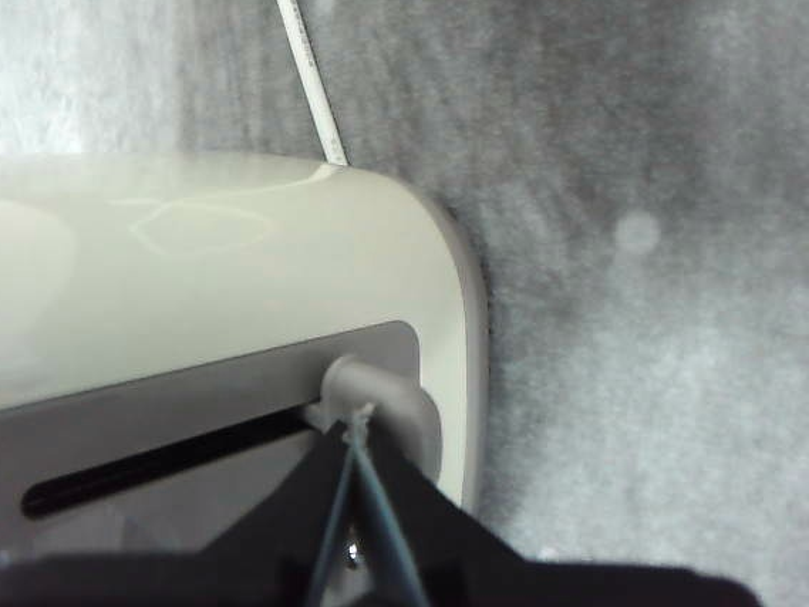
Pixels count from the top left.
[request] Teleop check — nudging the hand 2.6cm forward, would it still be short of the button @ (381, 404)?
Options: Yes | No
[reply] No
